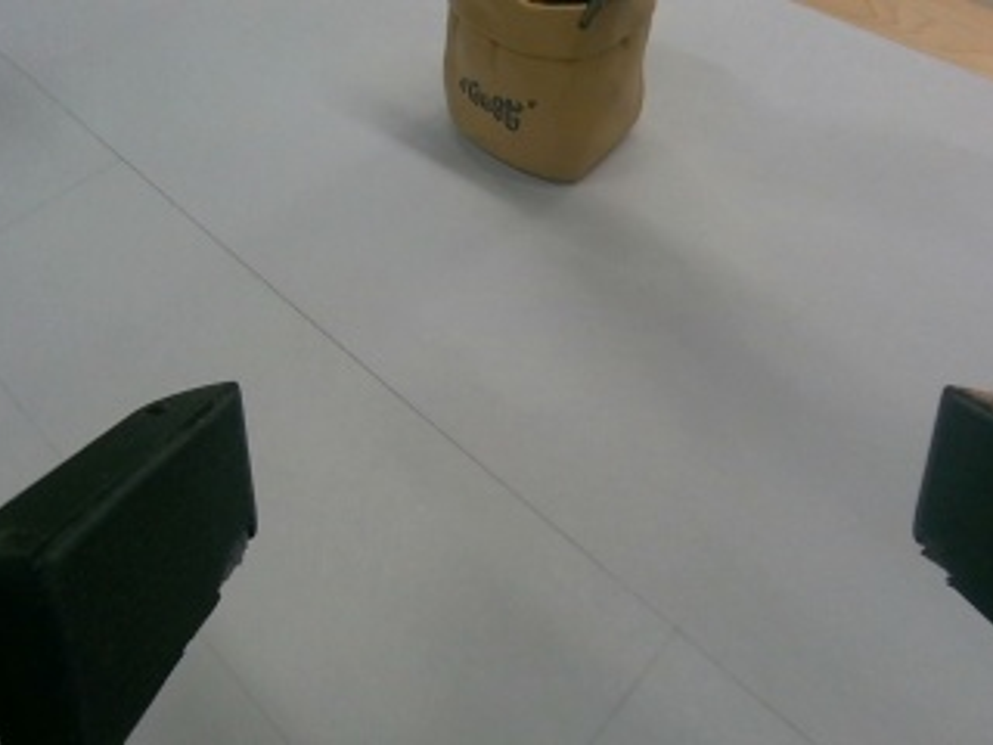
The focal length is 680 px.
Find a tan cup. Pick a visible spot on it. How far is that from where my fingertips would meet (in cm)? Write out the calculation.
Where the fingertips would meet: at (573, 411), depth: about 11.2 cm
Tan cup: at (541, 85), depth: about 24.7 cm
Ahead = object depth - fingertip depth = 24.7 - 11.2 = 13.5 cm
Right of the fingertips: about -0.1 cm
Down from the fingertips: about -11.2 cm
Total distance = sqrt(ahead^2 + right^2 + down^2) = sqrt(13.5^2 + (-0.1)^2 + (-11.2)^2) = 17.5 cm
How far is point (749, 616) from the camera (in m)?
0.19
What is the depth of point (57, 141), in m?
0.31
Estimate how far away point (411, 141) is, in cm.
30.5
